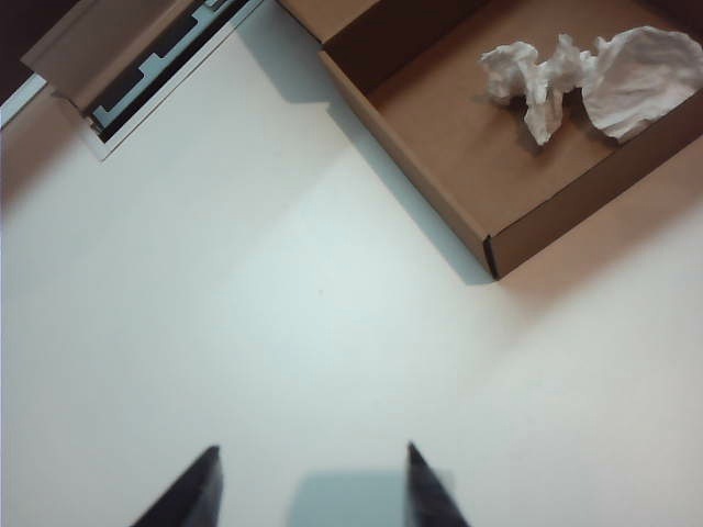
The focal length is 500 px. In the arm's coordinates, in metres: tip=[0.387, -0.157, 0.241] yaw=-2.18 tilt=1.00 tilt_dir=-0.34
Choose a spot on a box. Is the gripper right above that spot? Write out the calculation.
Box: at (401, 57)
Where the gripper would land: (485, 491)
Error right in the picture ≈ -0.033 m
Error up in the picture ≈ 0.294 m
Picture right, in the arm's axes = (cos(yaw), sin(yaw)) = (cos(-2.18), sin(-2.18)) = (-0.572, -0.820)
Picture up, in the arm's axes = (-sin(yaw), cos(yaw)) = (0.820, -0.572)
Move = error right × picture right + error up × picture up = -0.033 × (-0.572, -0.820) + 0.294 × (0.820, -0.572) = (0.260, -0.141) m
New position = tip + move = (0.387, -0.157) + (0.260, -0.141) = (0.647, -0.298) m
Distance to move = √(0.260² + (-0.141)²) = 0.296 m
Lined up (within 0.02 m)? 0.296 ≥ 0.02, so no
